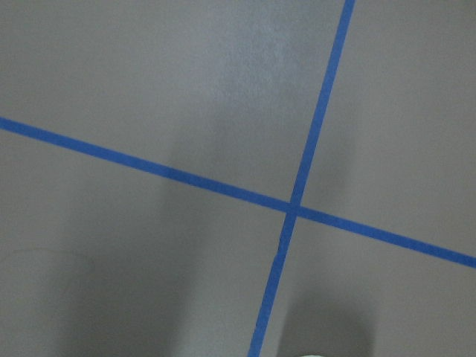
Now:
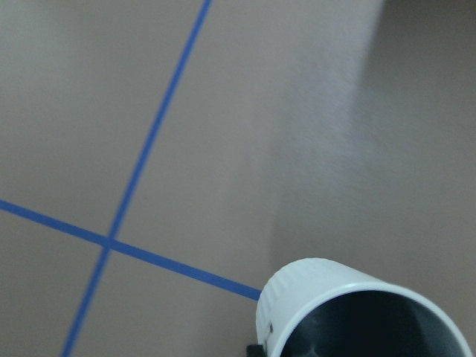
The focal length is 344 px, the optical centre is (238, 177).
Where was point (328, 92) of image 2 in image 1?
out of view
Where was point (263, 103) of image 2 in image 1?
out of view
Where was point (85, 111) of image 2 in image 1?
out of view
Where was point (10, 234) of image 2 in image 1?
out of view
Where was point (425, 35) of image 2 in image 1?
out of view
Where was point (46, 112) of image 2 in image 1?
out of view
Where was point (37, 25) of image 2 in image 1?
out of view
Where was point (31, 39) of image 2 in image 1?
out of view
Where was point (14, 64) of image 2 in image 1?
out of view
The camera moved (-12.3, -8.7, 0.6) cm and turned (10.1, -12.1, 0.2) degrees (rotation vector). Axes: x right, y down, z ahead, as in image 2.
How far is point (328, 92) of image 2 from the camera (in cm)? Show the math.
Match in image 1: out of view, so can't triangulate
Estimated depth ≈ 37.7 cm
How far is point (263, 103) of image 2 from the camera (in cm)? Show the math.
Match in image 1: out of view, so can't triangulate
Estimated depth ≈ 38.2 cm
